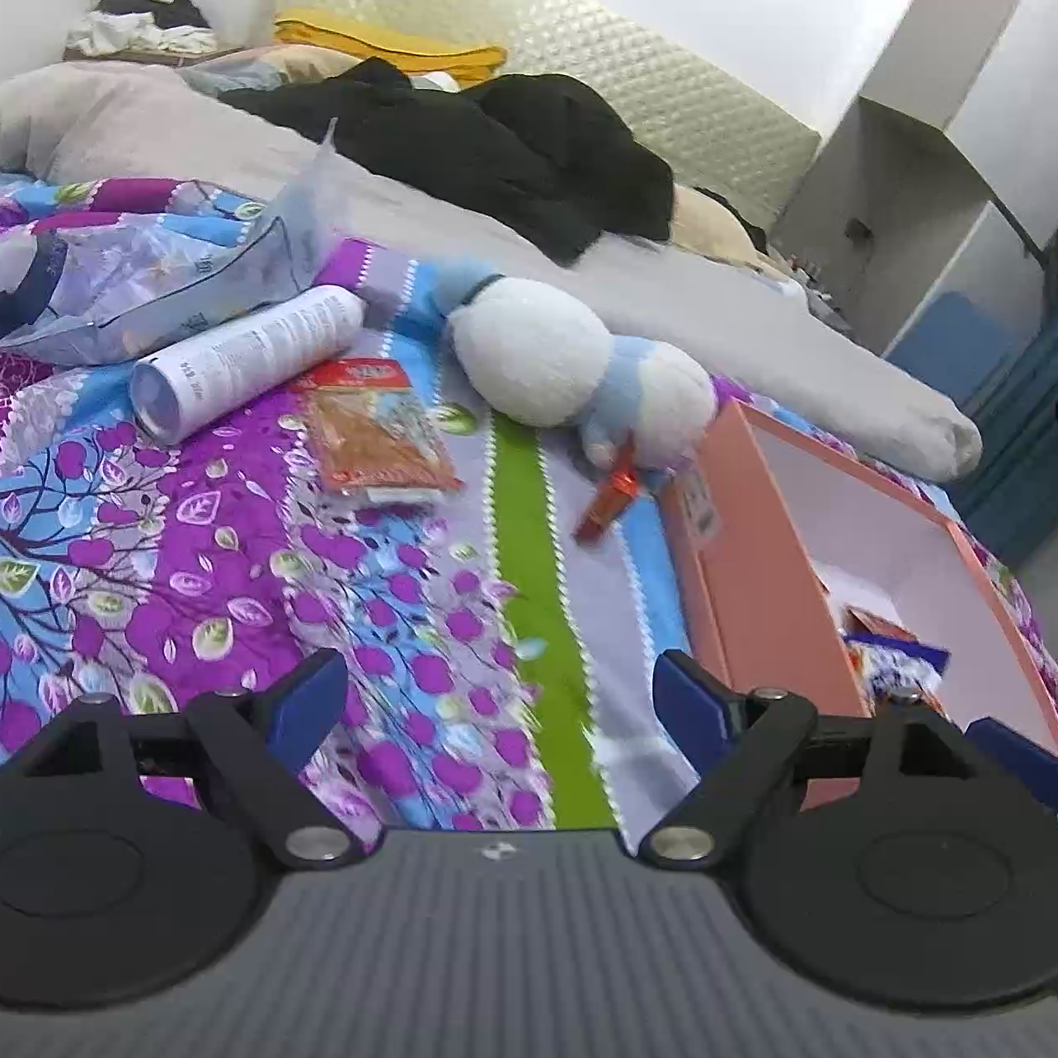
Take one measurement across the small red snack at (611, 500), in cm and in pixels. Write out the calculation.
Actual size ≈ 7.0 cm
Edge pixels: (584, 544), (634, 463)
Size in pixels = √((634 - 584)² + (544 - 463)²) = 95 px
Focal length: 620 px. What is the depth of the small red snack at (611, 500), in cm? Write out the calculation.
Distance from the camera = focal length · actual size / size in pixels = 620 · 7.0 / 95 = 45.7 cm
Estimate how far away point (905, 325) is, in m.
1.746
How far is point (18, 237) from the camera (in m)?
0.285
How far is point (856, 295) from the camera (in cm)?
196.7
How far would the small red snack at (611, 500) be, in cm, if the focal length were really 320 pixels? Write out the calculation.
Distance from the camera = focal length · actual size / size in pixels = 320 · 7.0 / 95 = 23.6 cm
